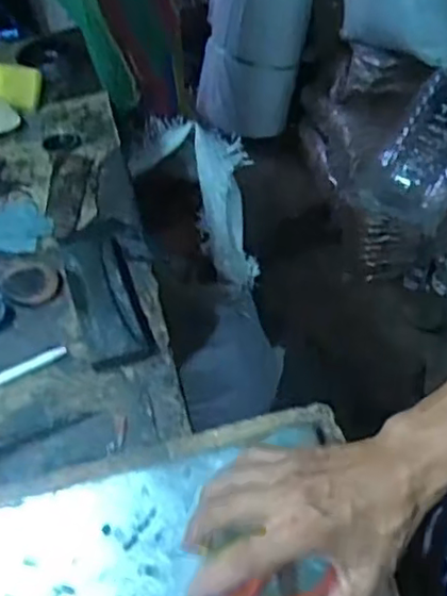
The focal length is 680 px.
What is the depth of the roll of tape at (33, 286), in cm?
66.3
